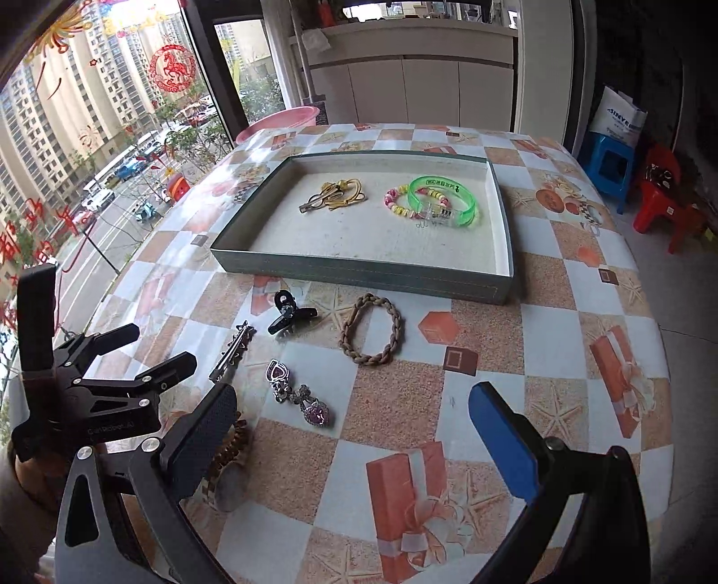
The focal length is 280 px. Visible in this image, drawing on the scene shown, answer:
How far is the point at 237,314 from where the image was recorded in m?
0.25

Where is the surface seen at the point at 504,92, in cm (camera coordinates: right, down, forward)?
(77.6, -109.2, 92.0)

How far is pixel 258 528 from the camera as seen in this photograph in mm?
140

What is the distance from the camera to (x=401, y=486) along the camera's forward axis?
0.491 ft

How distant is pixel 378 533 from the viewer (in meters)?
0.13

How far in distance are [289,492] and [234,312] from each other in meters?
0.17

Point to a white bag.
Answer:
(621, 117)

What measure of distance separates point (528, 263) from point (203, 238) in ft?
1.31

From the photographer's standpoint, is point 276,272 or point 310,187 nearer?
point 276,272

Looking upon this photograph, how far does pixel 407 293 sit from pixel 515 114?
1507mm

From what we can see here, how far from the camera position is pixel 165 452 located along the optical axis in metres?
0.06

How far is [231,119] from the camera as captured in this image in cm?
99.8

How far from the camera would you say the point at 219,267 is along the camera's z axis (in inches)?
11.73

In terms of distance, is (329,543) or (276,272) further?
(276,272)

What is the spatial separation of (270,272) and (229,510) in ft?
0.72

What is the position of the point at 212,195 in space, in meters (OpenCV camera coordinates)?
(-0.238, -0.191, 0.402)

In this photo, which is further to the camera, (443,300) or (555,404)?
(443,300)

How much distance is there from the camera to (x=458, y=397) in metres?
0.18

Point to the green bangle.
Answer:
[444,207]
